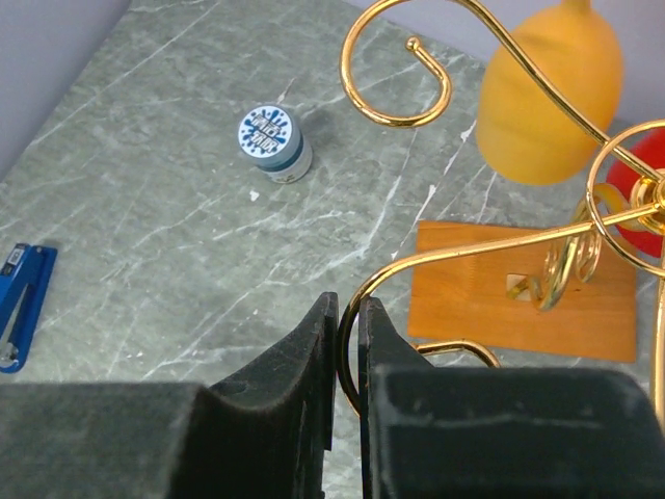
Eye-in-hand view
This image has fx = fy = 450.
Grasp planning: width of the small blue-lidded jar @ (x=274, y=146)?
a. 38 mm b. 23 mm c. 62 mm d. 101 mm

c. 62 mm

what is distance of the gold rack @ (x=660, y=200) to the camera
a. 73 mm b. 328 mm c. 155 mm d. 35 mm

c. 155 mm

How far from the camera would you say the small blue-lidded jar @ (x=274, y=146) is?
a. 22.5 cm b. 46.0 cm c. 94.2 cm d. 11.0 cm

b. 46.0 cm

